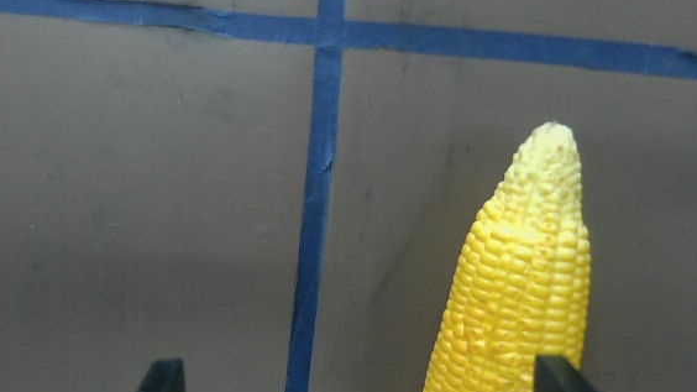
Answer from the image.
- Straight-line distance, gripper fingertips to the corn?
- 2.3 inches.
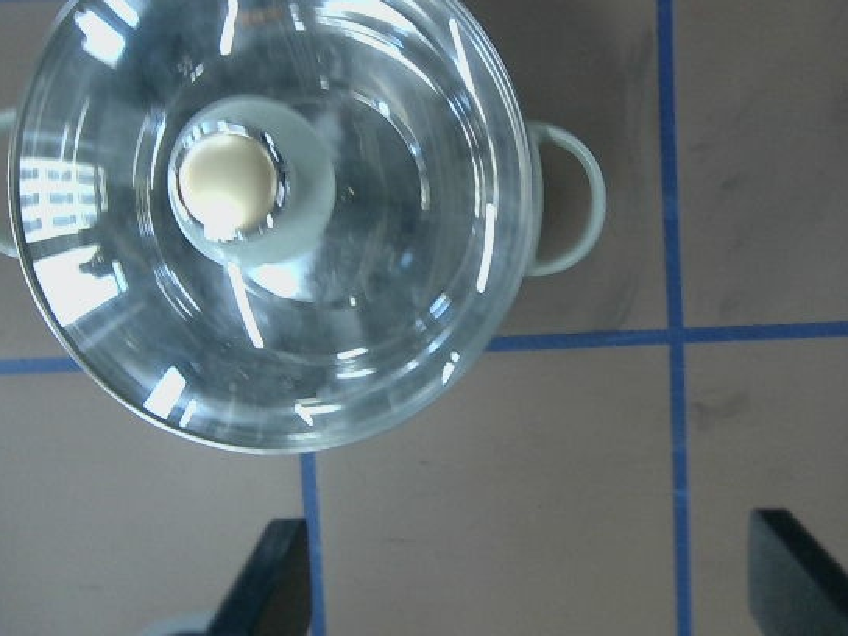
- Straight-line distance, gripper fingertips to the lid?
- 7.5 inches.
